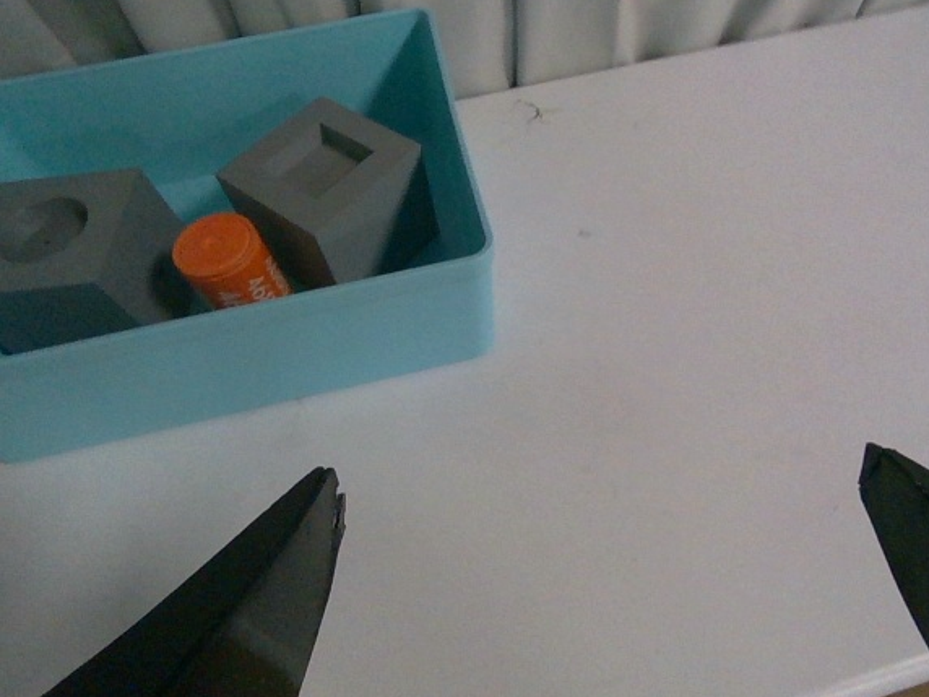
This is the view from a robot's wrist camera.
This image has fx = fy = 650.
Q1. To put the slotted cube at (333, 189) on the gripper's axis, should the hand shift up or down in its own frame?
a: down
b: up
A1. a

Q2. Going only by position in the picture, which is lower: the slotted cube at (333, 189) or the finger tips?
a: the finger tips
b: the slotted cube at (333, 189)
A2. a

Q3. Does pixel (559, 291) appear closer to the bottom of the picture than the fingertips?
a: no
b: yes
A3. a

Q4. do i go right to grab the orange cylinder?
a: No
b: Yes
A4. a

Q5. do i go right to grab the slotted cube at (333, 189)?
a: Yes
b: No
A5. b

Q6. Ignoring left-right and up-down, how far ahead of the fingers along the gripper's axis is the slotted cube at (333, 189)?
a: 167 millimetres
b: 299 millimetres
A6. b

